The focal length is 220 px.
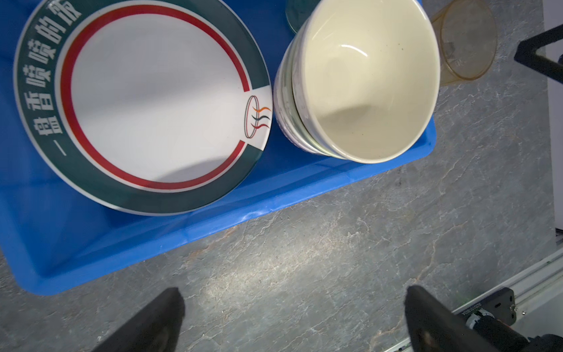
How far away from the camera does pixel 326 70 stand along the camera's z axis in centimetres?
18.5

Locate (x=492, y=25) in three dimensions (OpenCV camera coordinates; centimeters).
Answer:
(24.0, -15.9, 24.4)

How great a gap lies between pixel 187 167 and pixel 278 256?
16.1cm

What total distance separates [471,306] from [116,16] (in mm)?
637

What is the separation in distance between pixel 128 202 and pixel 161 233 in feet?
0.16

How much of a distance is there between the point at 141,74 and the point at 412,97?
241 mm

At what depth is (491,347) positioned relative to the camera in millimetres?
62

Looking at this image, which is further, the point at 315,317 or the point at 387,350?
the point at 387,350

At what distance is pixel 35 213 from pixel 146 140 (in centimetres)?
9.1

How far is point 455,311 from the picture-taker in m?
0.39

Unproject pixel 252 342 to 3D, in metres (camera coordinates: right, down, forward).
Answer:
(-0.039, 0.209, 0.308)

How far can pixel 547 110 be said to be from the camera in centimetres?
40.4

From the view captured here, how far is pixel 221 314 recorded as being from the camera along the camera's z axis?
295 millimetres

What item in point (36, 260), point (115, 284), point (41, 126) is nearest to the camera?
point (36, 260)

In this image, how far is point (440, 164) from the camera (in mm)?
355

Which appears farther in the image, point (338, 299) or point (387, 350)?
point (387, 350)

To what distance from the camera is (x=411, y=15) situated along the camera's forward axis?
158mm

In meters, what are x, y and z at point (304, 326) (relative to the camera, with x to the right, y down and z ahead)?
(0.034, 0.201, 0.324)

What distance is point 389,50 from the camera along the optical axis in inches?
7.09

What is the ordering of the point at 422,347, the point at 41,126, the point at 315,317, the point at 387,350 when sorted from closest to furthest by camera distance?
the point at 422,347
the point at 41,126
the point at 315,317
the point at 387,350

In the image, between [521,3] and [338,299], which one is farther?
[521,3]

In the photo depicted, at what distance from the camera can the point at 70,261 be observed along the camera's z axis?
0.18m

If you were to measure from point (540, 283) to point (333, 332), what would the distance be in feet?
1.52
